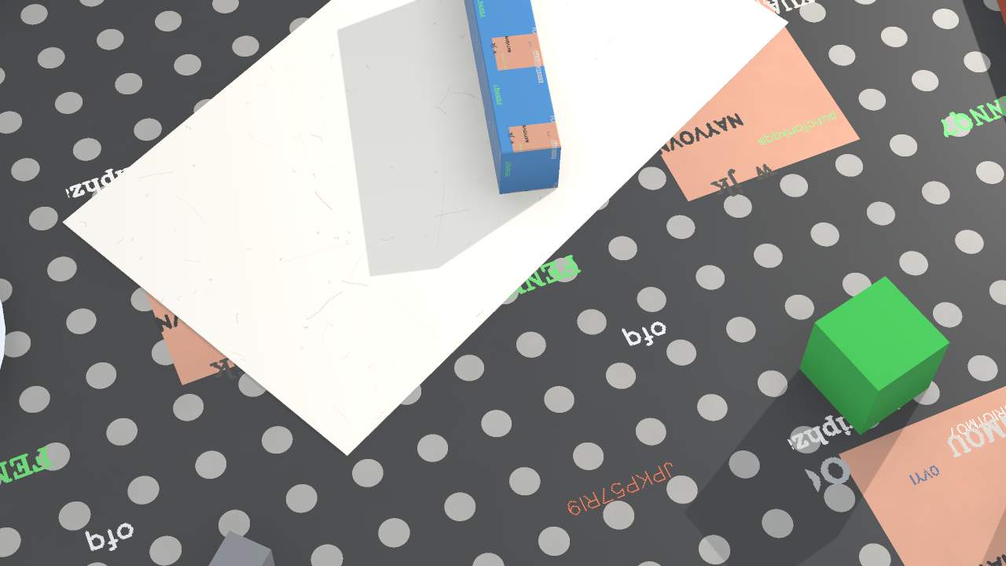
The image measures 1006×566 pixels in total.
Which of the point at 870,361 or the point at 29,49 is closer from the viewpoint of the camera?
the point at 870,361

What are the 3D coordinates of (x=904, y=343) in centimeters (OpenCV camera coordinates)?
(23.3, 3.5, 103.7)

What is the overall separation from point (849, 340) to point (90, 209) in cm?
48.2

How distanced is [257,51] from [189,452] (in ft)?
0.991

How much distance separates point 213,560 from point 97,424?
0.129 metres

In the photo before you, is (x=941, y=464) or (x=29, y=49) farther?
(x=29, y=49)

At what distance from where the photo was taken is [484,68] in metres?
1.152

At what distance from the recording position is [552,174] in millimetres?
1143

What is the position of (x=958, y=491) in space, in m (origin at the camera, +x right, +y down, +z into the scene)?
(0.267, 0.122, 1.049)

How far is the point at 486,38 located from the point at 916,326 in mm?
333

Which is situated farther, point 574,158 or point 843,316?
point 574,158

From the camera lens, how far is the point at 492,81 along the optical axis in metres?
1.143

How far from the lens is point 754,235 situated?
114.1 centimetres

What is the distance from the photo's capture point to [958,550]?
103.0cm

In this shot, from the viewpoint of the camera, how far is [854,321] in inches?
41.11

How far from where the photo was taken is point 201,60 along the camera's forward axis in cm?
120.6

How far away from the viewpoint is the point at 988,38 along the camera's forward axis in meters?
1.230
